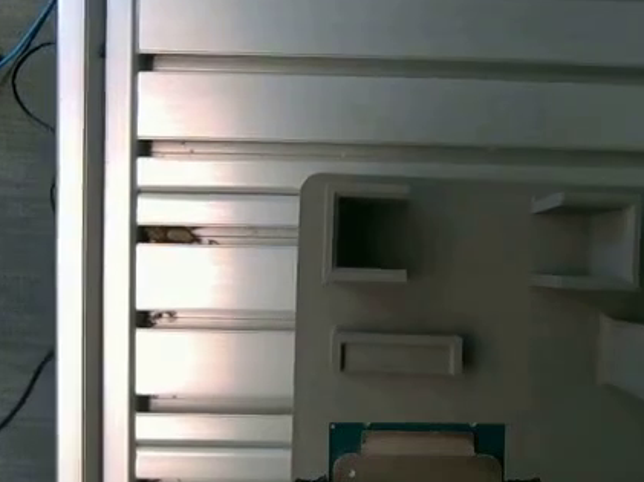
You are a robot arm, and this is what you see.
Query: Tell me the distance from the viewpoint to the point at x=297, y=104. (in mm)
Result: About 286mm.
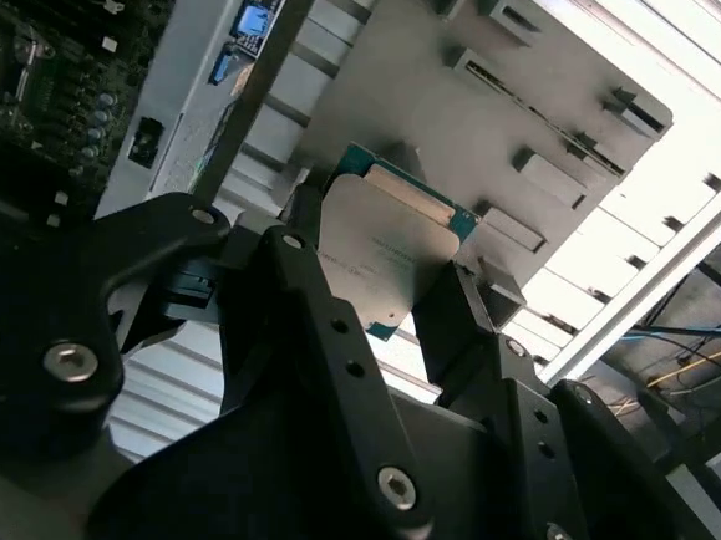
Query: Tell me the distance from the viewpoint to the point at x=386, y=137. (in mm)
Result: About 351mm.
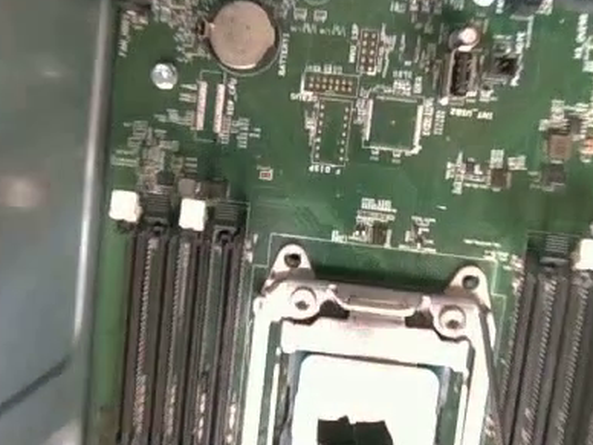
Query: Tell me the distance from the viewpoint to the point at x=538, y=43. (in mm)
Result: About 181mm.
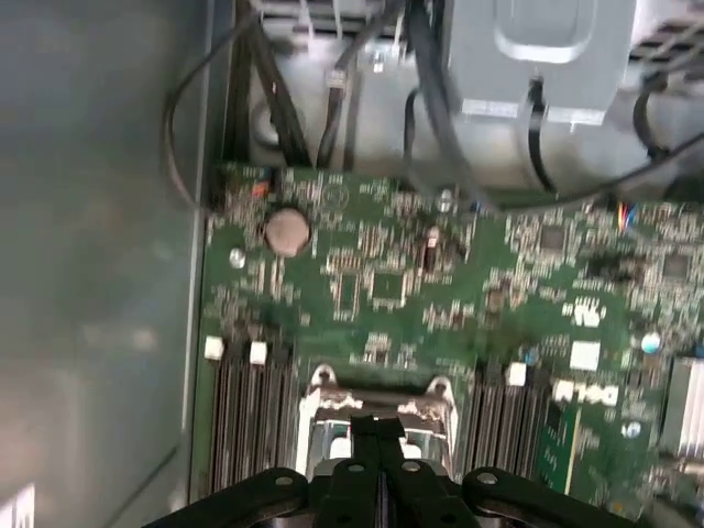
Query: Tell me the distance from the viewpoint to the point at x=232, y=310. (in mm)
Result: About 212mm.
